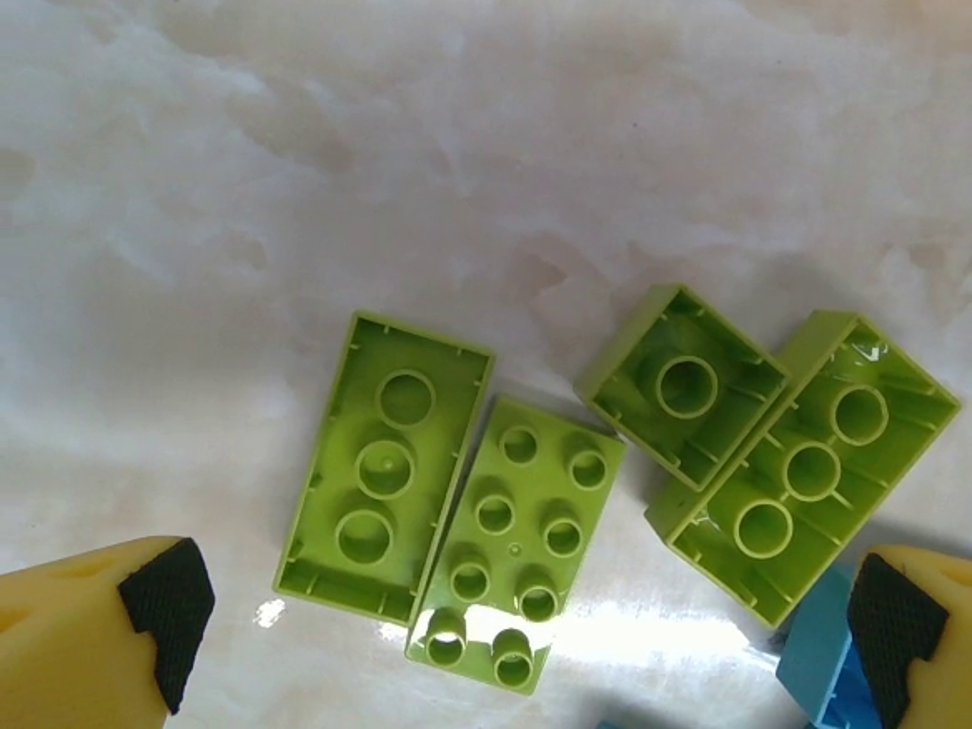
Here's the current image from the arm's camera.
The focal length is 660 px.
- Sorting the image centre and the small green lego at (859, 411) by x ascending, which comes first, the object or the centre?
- the centre
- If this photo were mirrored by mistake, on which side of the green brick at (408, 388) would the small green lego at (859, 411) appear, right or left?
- left
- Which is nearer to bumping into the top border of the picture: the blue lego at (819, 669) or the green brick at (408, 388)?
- the green brick
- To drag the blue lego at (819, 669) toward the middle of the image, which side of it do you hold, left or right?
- left
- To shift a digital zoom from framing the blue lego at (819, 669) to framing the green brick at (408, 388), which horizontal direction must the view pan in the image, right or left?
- left
